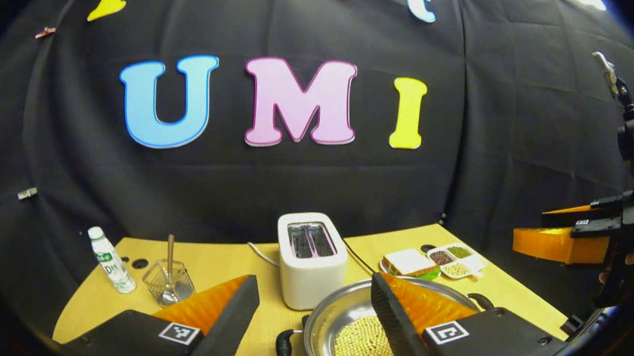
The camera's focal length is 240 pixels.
Range to the spoon at 170,289?
(a) 62.9 cm (b) 35.6 cm
b
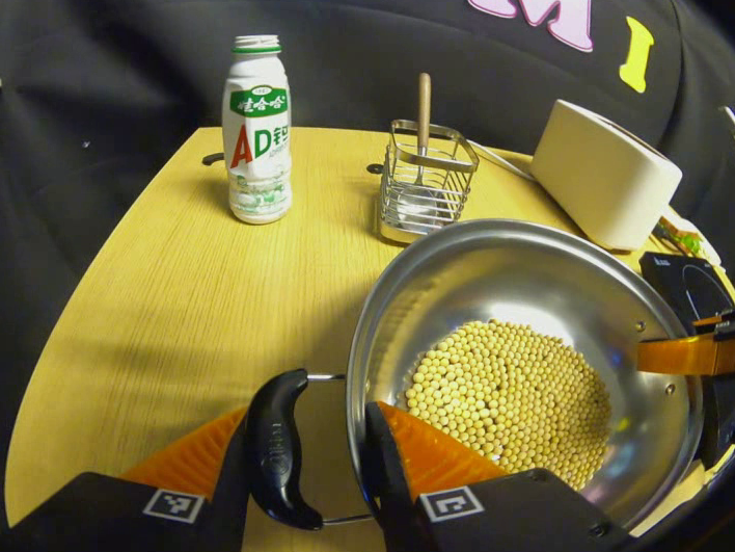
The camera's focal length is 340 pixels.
Range to the bench at 168,301?
(a) 21.2 cm (b) 76.8 cm (c) 146.2 cm (d) 40.4 cm
a
